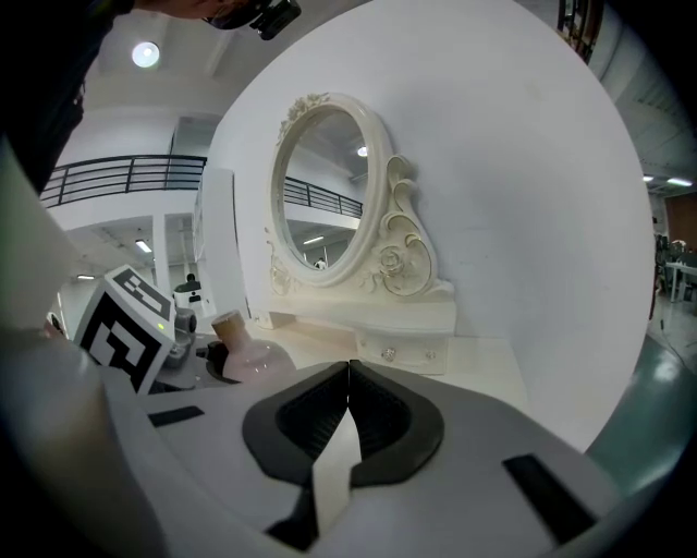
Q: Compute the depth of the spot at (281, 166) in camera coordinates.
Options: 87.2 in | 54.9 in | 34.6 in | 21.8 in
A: 21.8 in
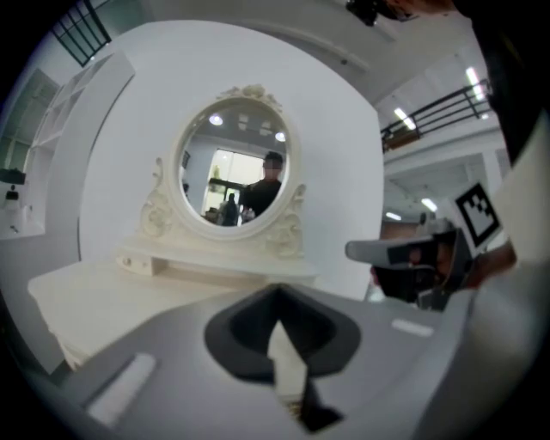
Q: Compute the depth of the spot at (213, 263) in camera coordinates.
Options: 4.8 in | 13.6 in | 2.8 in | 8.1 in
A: 13.6 in
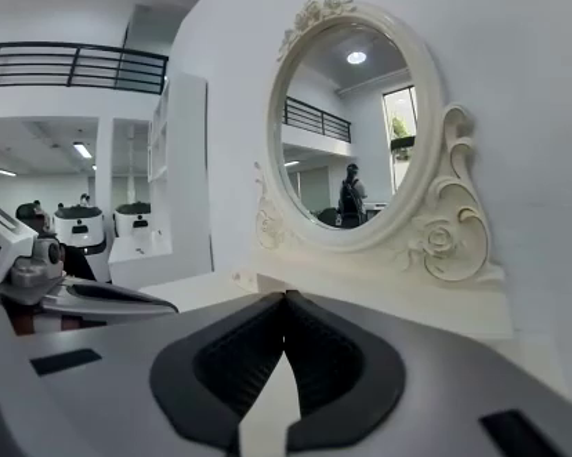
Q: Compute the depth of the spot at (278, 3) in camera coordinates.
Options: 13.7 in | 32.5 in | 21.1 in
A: 21.1 in
